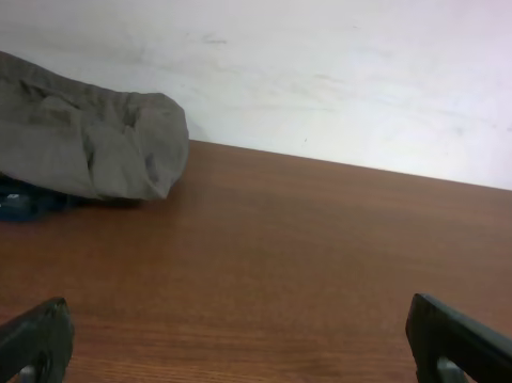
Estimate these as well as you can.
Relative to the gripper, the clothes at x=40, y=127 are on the left.
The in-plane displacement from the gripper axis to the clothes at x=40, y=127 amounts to 23 cm left and 3 cm down.
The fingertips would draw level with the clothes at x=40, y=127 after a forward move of 31 cm.
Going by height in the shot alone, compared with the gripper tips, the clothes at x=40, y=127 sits higher.
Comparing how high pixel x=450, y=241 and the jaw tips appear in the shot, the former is higher.
